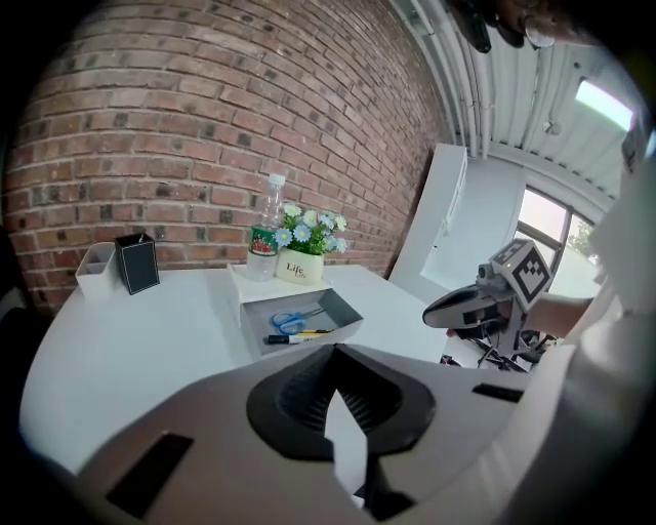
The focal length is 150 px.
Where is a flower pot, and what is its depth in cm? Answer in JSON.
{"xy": [301, 269], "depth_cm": 35.6}
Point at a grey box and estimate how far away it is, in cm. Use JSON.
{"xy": [340, 318], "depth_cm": 38.0}
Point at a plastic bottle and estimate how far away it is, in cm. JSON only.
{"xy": [262, 250], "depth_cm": 30.1}
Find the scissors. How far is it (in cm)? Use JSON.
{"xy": [290, 323], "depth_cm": 31.8}
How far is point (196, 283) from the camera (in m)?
0.341
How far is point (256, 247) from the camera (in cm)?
29.7
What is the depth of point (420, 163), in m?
1.048
